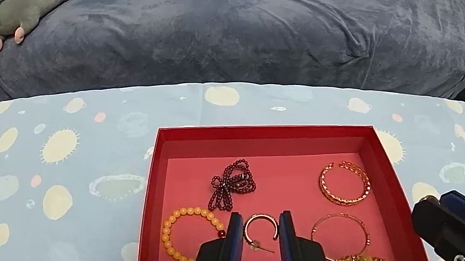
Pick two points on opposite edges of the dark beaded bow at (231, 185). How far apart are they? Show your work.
True span ≈ 5.5 cm
Edges: (208, 203), (250, 172)
Span in pixels = √((250 - 208)² + (203 - 172)²) = 52 px
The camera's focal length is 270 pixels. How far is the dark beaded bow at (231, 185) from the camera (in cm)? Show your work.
Depth = focal length × true span / span in pixels = 270 × 5.5 / 52 = 28.6 cm
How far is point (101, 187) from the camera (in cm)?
26.5
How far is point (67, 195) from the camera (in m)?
0.250
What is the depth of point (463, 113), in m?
0.420
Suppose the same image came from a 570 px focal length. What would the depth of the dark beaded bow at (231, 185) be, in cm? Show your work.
Depth = focal length × true span / span in pixels = 570 × 5.5 / 52 = 60.3 cm
